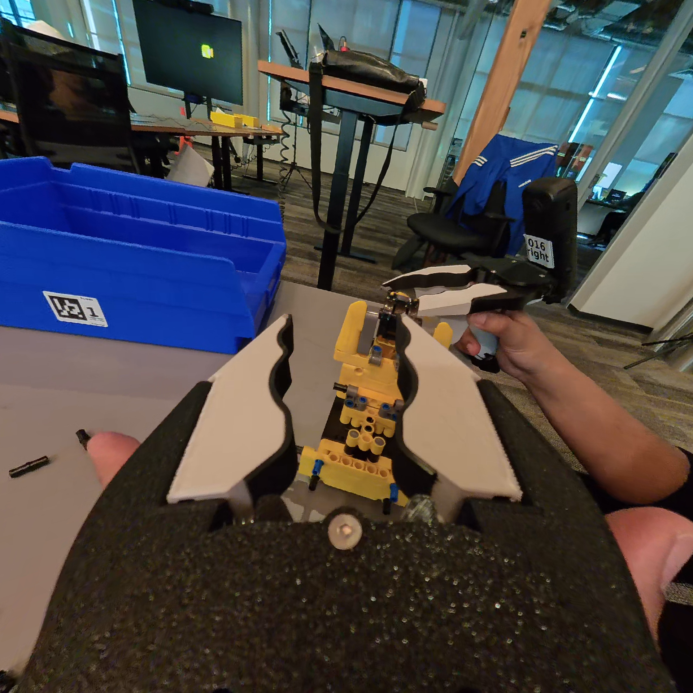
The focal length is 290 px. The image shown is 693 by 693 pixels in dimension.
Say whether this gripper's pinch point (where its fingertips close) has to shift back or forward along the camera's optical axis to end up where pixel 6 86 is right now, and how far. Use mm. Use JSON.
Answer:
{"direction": "forward", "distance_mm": 1303}

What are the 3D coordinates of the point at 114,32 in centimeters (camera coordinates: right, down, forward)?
(-377.3, -512.1, 473.8)

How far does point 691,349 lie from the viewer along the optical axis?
203.2cm

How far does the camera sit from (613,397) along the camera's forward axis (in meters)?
1.667

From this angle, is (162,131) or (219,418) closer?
(219,418)

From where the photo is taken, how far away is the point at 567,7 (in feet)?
12.451

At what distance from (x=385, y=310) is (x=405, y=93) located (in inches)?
52.98

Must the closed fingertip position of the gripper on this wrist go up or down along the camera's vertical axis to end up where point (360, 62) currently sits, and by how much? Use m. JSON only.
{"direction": "up", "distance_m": 1.024}

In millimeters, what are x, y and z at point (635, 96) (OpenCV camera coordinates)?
(2484, -2147, 2497)

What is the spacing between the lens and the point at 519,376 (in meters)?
0.330

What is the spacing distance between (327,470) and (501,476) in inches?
5.30

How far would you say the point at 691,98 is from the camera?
3.673m

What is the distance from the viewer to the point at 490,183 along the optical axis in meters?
1.873

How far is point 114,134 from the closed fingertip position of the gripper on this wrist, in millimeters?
2121

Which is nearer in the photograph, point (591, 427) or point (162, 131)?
point (591, 427)

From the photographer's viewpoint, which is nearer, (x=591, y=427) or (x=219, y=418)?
(x=219, y=418)

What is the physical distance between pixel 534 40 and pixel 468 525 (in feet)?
9.182

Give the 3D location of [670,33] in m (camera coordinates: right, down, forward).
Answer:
(2.525, -2.443, 2.269)

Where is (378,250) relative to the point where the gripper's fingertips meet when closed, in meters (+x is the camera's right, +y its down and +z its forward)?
(0.331, -0.966, 2.823)

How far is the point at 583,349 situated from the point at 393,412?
2.495 m

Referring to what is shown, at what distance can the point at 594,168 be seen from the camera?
9.125 feet

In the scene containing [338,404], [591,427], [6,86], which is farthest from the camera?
[6,86]

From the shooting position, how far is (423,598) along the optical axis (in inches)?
1.74

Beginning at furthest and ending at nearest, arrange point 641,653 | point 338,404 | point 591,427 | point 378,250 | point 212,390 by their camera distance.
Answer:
point 378,250 > point 591,427 > point 338,404 > point 212,390 > point 641,653

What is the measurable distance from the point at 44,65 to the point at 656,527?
209.8cm

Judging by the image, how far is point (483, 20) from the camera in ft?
13.482

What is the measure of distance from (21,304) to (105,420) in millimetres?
137
